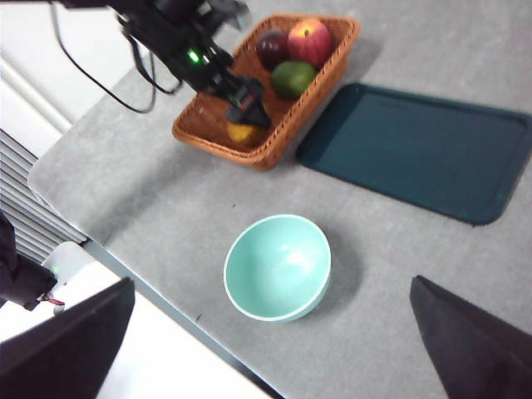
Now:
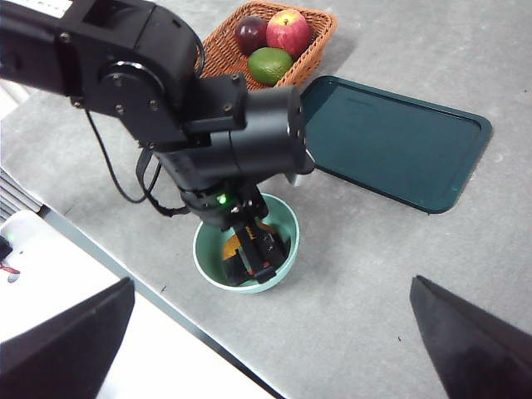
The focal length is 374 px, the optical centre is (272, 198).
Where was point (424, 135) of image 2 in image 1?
[463, 139]
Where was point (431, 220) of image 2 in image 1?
[477, 233]
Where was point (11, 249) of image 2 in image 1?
[55, 281]
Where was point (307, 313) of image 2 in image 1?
[346, 341]
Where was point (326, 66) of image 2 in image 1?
[351, 73]
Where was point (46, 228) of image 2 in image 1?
[87, 258]
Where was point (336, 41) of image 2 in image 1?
[361, 45]
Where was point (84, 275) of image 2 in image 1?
hidden
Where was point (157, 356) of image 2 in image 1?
[195, 388]
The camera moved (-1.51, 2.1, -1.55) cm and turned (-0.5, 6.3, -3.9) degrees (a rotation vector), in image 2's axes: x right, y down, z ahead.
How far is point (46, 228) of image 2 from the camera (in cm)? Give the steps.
Match in image 1: (87, 258)
Lens distortion: small
Without the rotation = (87, 258) rotated by (0.5, -6.3, 3.9) degrees = (29, 243)
Shift in x = 29 - 46 = -17 px
Pixels from centre = 29 - 272 = -243 px
Depth = (focal length * move right - pixels from centre * move ahead) / shift = (374 * (-1.51) - (-243) * (-1.55)) / (-17) = (-564.74 - 376.65) / (-17) = -941.39 / (-17) = 55.4 cm
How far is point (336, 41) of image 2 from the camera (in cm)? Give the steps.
Match in image 1: (361, 45)
Lens distortion: small
Without the rotation = (361, 45) rotated by (0.5, -6.3, 3.9) degrees = (329, 49)
Shift in y = 49 - 41 = 8 px, too small to triangulate
Depth by eye: about 65.2 cm
